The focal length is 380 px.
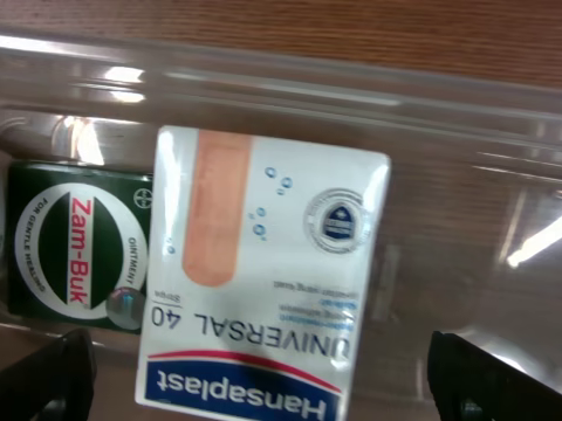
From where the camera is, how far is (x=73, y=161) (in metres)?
0.174

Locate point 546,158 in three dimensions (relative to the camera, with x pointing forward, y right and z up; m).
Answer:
(0.160, 0.110, 0.022)

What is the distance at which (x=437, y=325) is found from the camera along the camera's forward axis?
172 millimetres

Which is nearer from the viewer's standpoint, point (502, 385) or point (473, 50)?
point (502, 385)

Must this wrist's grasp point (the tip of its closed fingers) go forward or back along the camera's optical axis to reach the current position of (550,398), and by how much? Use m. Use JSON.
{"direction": "back", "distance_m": 0.032}

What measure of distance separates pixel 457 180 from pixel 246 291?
101 mm

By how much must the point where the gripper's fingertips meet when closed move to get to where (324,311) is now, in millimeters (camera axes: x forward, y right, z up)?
(40, 18, -1)

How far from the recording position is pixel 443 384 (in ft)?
0.293

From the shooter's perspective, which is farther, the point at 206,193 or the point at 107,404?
the point at 107,404

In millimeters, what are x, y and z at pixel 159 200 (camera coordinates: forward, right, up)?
(134, -43, 4)

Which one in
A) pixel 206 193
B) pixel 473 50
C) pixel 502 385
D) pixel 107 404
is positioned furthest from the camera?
pixel 107 404

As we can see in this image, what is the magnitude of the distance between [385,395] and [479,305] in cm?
6.0

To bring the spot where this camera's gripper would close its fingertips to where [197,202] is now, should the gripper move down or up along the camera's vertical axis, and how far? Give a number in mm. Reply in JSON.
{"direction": "up", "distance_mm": 37}

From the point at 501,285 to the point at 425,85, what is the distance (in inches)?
3.66

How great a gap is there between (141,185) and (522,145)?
155 millimetres

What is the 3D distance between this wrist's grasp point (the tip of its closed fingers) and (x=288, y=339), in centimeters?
4.4

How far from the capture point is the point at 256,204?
5.16 inches

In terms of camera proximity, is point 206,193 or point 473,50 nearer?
point 206,193

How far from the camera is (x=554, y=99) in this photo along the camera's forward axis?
156 mm

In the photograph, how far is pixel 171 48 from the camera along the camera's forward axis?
0.164m

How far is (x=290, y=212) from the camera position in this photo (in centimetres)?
13.1

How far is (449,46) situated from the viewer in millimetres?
156

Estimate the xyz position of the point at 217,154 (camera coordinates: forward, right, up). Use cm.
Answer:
(13.0, -2.2, 1.9)

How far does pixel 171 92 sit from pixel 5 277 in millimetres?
106

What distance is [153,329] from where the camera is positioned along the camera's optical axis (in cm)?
14.0

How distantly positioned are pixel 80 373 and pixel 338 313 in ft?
0.273

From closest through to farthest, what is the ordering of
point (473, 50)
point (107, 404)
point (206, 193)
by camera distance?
point (206, 193)
point (473, 50)
point (107, 404)
